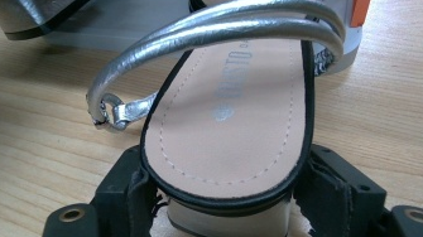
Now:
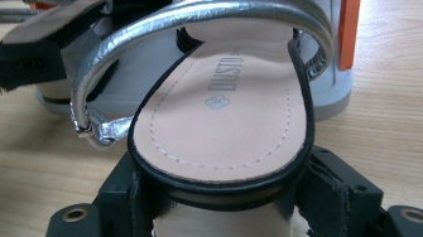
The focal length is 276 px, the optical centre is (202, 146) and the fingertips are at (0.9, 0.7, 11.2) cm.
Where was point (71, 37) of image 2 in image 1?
out of view
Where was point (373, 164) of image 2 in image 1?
[369, 119]
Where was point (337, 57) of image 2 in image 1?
[349, 14]
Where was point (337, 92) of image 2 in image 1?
[344, 47]
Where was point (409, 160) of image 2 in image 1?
[405, 119]
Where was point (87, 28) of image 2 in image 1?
out of view
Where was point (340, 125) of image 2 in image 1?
[342, 81]
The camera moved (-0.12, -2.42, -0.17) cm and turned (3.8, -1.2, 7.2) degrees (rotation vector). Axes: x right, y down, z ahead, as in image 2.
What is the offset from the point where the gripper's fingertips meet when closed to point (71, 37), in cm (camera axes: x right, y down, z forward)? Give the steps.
In image 1: out of view, so can't triangulate
Estimated depth ≈ 17.7 cm
Right of the camera = (x - centre x) × depth / focal length = (71 - 202) × 17.7 / 276 = -8.4 cm
Down from the camera = (y - centre y) × depth / focal length = (37 - 146) × 17.7 / 276 = -7.0 cm
Offset = (right, down, depth) - fingertips = (-8.4, -7.0, 17.7) - (0.9, 0.7, 11.2) = (-9.3, -7.7, 6.5) cm
Between the fingers? no
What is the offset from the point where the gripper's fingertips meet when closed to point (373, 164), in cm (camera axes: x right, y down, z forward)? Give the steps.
In image 1: (369, 119)
Lens distortion: small
Without the rotation = (369, 119) rotated by (-3.8, 1.2, -7.2) degrees = (372, 116)
Shift in y = 116 - 164 = -48 px
Pixels from centre = 116 - 146 = -30 px
Depth = (focal length × move down - pixels from centre × move ahead) / shift = (276 × (-2.42) - (-30) × (-0.17)) / (-48) = (-667.92 - 5.1) / (-48) = -673.02 / (-48) = 14.0 cm
Right of the camera = (x - centre x) × depth / focal length = (373 - 202) × 14.0 / 276 = 8.7 cm
Down from the camera = (y - centre y) × depth / focal length = (164 - 146) × 14.0 / 276 = 0.9 cm
Offset = (right, down, depth) - fingertips = (8.7, 0.9, 14.0) - (0.9, 0.7, 11.2) = (7.8, 0.2, 2.8) cm
Between the fingers? no
